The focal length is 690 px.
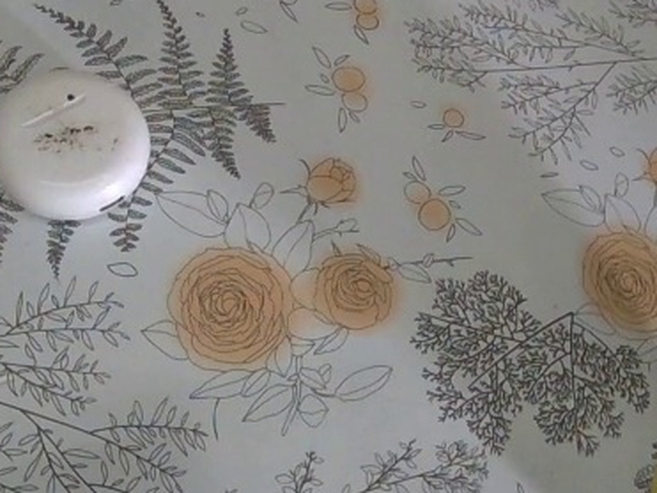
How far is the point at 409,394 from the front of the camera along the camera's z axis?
225 mm

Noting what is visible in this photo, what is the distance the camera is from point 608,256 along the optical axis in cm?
26.2

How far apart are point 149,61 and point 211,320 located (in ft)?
0.322

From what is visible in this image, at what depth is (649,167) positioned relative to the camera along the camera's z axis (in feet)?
0.922

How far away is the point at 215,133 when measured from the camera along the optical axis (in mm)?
241

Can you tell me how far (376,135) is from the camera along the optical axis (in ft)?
0.840

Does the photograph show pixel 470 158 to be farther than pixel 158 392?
Yes

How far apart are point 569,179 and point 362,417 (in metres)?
0.125

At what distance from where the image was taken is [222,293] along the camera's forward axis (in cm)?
22.2

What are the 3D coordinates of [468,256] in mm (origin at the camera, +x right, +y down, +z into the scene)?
(49, 3, 248)

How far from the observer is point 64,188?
20.2 cm

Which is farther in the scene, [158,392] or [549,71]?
[549,71]

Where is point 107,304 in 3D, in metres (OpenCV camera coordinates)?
(-0.069, 0.018, 0.212)

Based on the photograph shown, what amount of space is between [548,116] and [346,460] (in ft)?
0.516

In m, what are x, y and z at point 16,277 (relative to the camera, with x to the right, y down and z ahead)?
(-0.096, 0.010, 0.208)

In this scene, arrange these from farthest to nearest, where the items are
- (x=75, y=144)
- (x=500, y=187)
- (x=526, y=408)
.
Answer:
1. (x=500, y=187)
2. (x=526, y=408)
3. (x=75, y=144)

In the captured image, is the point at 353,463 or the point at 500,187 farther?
the point at 500,187

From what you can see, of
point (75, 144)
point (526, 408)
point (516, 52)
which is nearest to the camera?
point (75, 144)

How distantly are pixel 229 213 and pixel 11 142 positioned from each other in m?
0.072

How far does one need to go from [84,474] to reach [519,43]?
231 mm

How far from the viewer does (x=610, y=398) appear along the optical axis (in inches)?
9.51

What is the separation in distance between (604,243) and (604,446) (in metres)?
0.074

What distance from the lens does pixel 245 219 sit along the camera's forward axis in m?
0.232
